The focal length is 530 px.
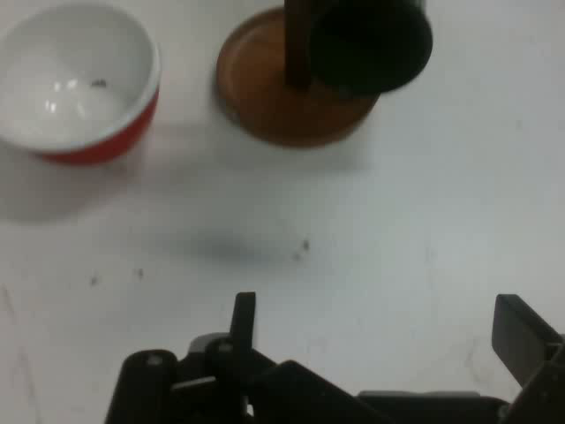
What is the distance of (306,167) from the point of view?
46.4cm

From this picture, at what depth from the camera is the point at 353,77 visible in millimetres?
411

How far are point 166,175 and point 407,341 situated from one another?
0.24 meters

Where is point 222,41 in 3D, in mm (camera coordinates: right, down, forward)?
(-59, -168, 529)

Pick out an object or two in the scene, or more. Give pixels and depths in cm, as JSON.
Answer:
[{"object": "bowl", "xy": [79, 83], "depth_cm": 49.0}, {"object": "dark green mug", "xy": [370, 43], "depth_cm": 39.2}]

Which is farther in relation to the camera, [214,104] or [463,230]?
[214,104]

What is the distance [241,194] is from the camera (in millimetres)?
453

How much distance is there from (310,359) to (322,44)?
231 millimetres

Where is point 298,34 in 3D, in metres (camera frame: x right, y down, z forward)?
(0.012, -0.138, 0.418)

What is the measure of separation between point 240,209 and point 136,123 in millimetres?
108

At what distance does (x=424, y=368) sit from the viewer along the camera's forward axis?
385mm

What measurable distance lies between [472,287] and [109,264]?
285 millimetres

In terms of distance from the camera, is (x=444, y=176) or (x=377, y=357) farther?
(x=444, y=176)

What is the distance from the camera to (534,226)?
1.418ft

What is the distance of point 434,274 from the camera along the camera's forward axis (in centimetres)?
41.7

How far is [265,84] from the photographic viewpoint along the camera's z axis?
48.2 cm

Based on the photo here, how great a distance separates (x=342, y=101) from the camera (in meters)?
0.47
